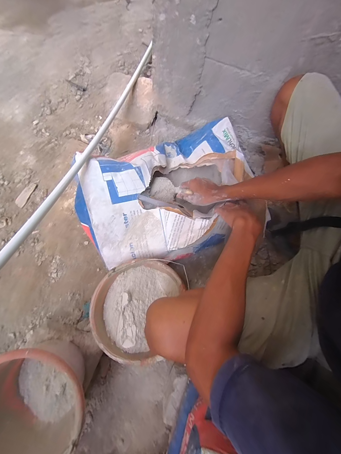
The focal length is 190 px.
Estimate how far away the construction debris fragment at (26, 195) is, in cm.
67.1
